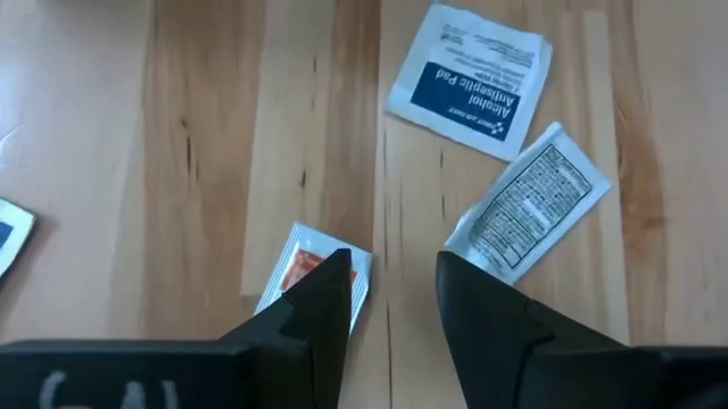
If you flipped this picture across its horizontal axis, on which side of the orange-print packet at (298,264) would the black-print packet at (529,216) be: right or left?

right

Is the list [the black-print packet at (529,216), the orange-print packet at (298,264)] already sorted by image x from smallest to largest, with x growing rightward?

no

